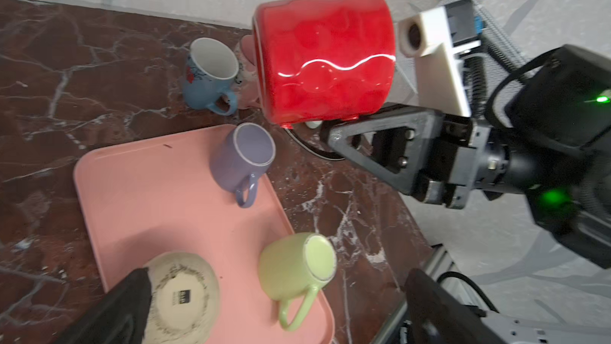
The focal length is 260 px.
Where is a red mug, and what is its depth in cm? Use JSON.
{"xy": [324, 38], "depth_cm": 15.9}
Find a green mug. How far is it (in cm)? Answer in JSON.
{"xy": [296, 269], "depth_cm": 33.5}
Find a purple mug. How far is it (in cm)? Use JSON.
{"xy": [243, 157], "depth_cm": 37.5}
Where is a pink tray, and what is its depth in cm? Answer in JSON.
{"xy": [155, 204], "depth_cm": 36.1}
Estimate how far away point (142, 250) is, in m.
0.328
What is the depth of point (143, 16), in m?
0.518
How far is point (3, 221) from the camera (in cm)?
27.5
